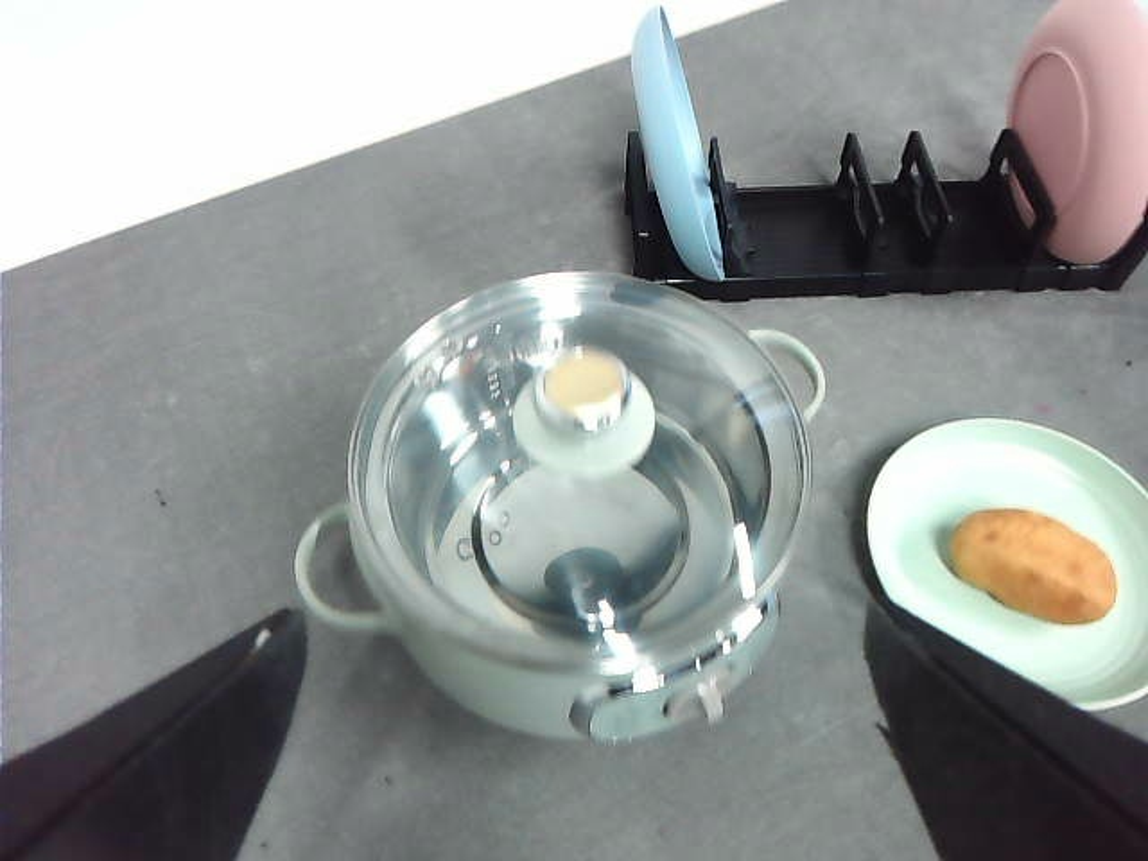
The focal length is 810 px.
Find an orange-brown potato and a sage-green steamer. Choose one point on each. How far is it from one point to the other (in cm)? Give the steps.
Orange-brown potato: at (1034, 565), depth ≈ 49.2 cm
Sage-green steamer: at (460, 678), depth ≈ 42.0 cm
Gap in the image plane ≈ 33.6 cm
Depth gap = 49.2 - 42.0 = 7.2 cm
Straight-line distance = sqrt(gap in the image plane^2 + depth gap^2) = sqrt(33.6^2 + 7.2^2) = 34.4 cm
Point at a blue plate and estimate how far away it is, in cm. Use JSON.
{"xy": [675, 133], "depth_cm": 52.4}
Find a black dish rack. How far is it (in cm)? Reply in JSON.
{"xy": [845, 243], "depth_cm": 70.8}
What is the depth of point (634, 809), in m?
0.461
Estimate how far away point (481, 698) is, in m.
0.429
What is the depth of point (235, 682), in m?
0.100
